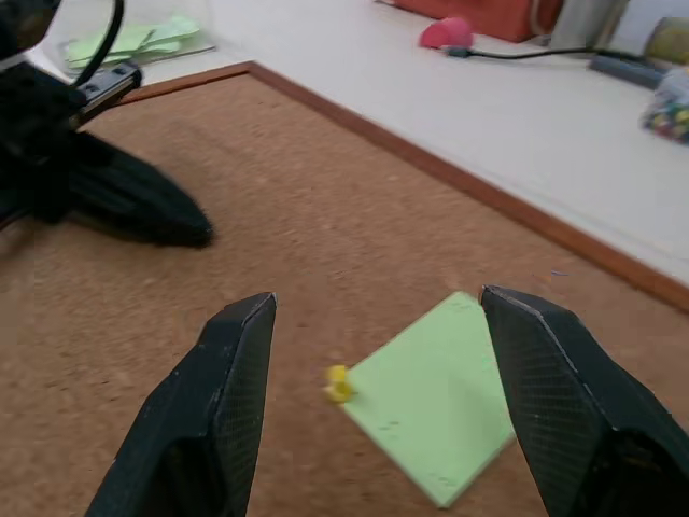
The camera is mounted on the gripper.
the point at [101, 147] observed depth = 19.0 cm
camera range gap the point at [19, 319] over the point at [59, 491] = 4.3 cm
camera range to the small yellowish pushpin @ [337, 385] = 13.7 cm
